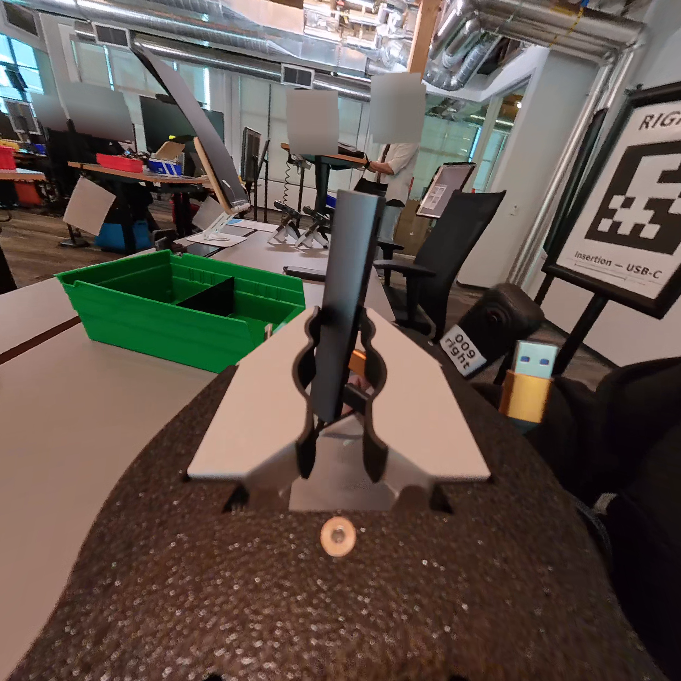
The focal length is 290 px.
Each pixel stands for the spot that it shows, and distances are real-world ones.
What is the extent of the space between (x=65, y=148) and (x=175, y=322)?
375.1 centimetres

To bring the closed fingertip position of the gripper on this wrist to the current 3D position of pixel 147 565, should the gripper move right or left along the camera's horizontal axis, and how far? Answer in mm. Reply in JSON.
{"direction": "left", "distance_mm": 32}

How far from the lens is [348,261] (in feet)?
0.42

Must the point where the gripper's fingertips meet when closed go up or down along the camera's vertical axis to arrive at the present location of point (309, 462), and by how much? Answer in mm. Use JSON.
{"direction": "down", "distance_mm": 48}

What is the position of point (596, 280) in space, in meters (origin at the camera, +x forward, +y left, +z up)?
(0.528, -0.473, 0.110)

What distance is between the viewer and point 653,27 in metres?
2.44

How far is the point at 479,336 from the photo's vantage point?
23.8 centimetres

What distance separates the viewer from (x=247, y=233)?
1.36 metres

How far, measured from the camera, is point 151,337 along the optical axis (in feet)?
1.32

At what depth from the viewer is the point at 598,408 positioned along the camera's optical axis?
0.33 metres

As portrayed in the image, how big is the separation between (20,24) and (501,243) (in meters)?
8.38

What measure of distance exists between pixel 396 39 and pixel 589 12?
2284 millimetres

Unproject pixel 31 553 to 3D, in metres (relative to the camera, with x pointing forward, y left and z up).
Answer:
(0.208, 0.224, -0.155)

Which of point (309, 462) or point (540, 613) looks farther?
point (309, 462)

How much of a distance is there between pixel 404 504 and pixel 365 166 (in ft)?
10.22

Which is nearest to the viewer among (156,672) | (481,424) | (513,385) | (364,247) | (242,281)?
(156,672)

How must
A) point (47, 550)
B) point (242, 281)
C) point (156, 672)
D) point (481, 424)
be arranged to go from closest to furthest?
point (156, 672)
point (481, 424)
point (47, 550)
point (242, 281)

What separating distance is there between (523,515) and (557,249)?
74.1cm

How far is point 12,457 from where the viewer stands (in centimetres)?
26.5

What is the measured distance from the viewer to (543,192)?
3.43m

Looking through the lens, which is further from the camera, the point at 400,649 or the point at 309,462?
the point at 309,462

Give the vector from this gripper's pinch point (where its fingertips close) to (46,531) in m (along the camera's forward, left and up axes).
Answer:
(0.068, 0.227, -0.162)

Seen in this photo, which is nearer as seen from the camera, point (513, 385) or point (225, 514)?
point (225, 514)

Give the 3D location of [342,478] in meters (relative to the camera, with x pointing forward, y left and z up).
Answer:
(0.301, -0.002, -0.145)

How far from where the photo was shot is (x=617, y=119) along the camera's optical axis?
50.5 cm

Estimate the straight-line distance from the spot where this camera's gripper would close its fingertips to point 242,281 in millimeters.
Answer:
456

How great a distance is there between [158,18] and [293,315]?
276.95 inches
